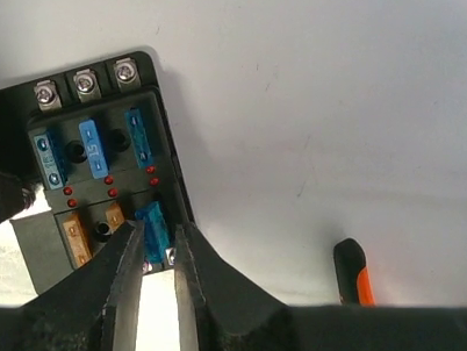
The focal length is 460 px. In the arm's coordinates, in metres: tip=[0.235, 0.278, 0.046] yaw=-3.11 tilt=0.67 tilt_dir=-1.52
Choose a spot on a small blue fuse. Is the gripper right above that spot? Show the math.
Small blue fuse: at (51, 164)
Spot straight below the gripper: (152, 214)
Error right in the image ~ -0.035 m
Error up in the image ~ 0.019 m
Image right, in the arm's axes = (cos(yaw), sin(yaw)) = (cos(-3.11), sin(-3.11)) = (-1.000, -0.032)
Image up, in the arm's axes = (-sin(yaw), cos(yaw)) = (0.032, -1.000)
Move = error right * image right + error up * image up = -0.035 * (-1.000, -0.032) + 0.019 * (0.032, -1.000) = (0.036, -0.018) m
Goal = tip + move = (0.235, 0.278) + (0.036, -0.018) = (0.271, 0.260) m
Distance to move = sqrt(0.036**2 + (-0.018)**2) = 0.040 m
Lined up (within 0.02 m)? 0.040 >= 0.02, so no
